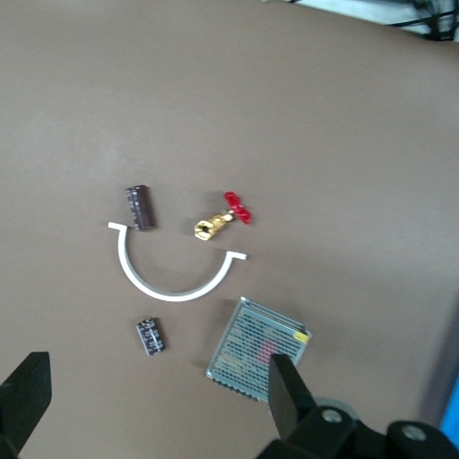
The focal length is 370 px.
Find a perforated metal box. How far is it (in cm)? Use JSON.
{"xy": [257, 334], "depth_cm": 51.0}
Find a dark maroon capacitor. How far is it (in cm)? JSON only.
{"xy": [138, 195], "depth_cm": 51.7}
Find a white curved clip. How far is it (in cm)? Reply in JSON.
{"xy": [178, 296], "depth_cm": 53.1}
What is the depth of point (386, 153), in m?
0.52
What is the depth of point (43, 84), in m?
0.54
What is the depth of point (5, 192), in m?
0.56
